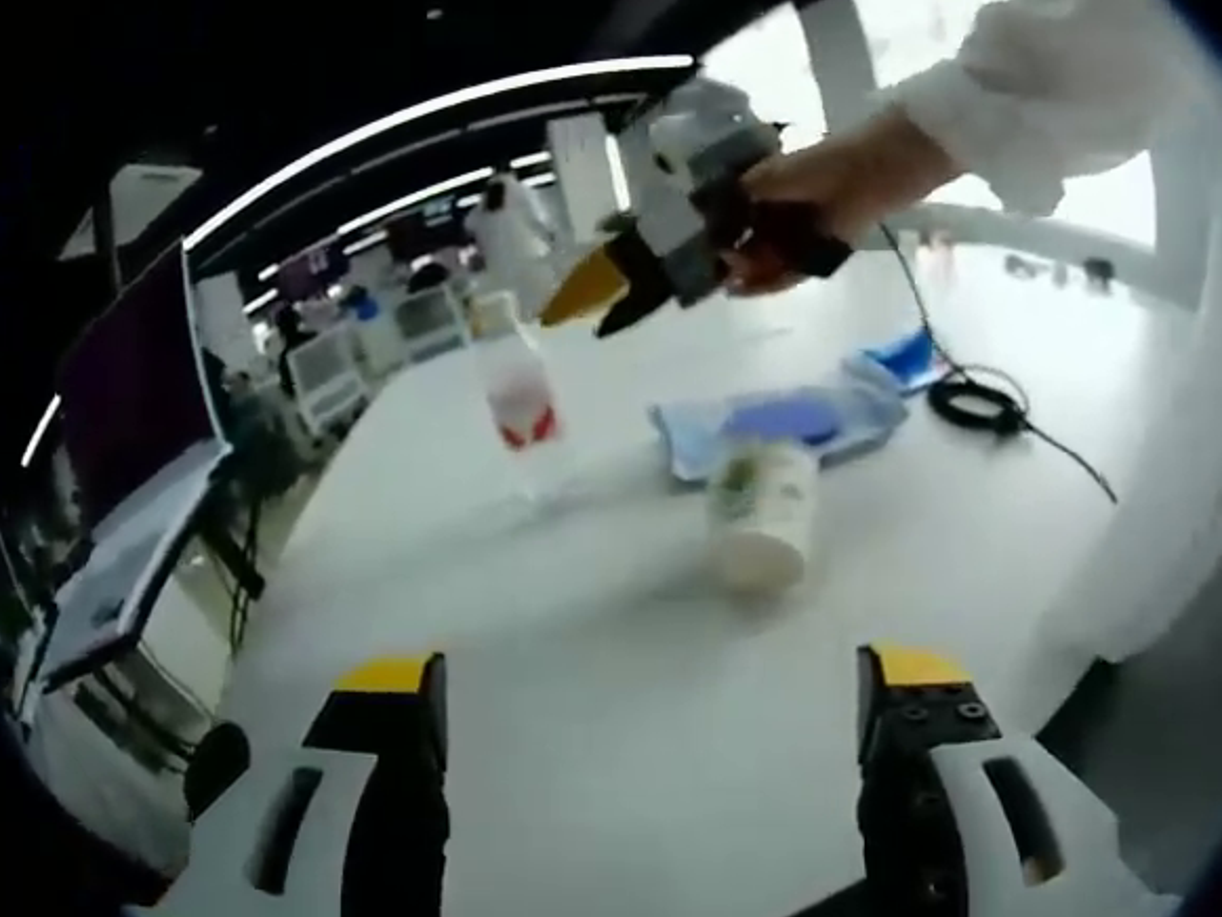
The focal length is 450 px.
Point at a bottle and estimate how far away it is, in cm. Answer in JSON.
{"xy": [514, 373], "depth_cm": 31.0}
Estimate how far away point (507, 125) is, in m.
4.024
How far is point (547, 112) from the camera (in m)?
4.020
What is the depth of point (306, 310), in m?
2.679
